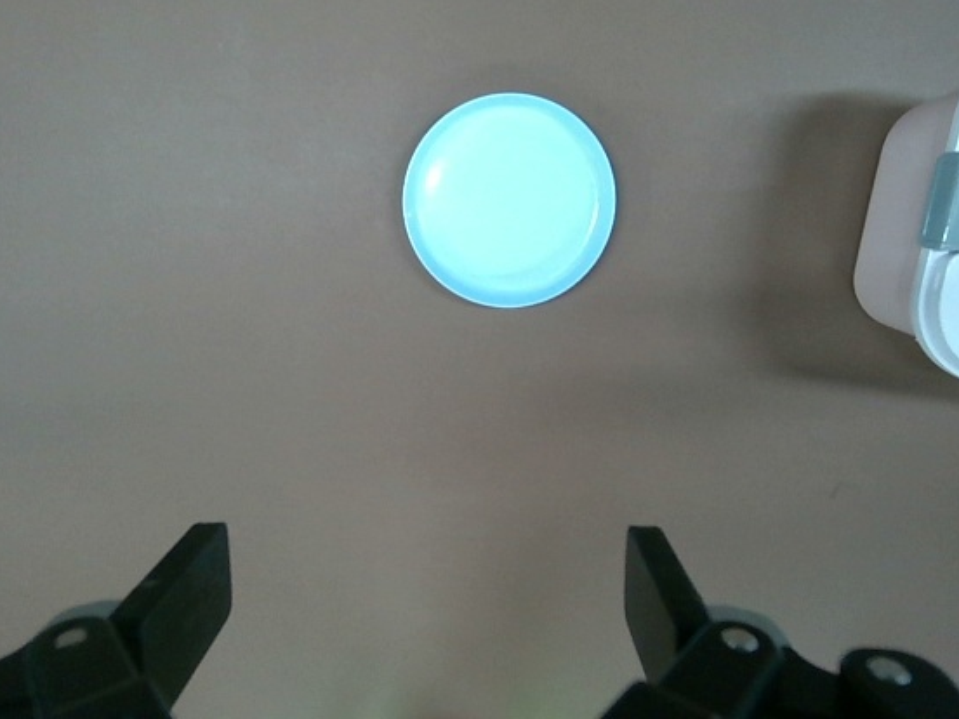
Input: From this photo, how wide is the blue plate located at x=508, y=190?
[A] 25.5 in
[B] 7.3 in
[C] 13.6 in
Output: [B] 7.3 in
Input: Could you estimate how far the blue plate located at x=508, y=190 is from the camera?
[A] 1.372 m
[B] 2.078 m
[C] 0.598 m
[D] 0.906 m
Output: [C] 0.598 m
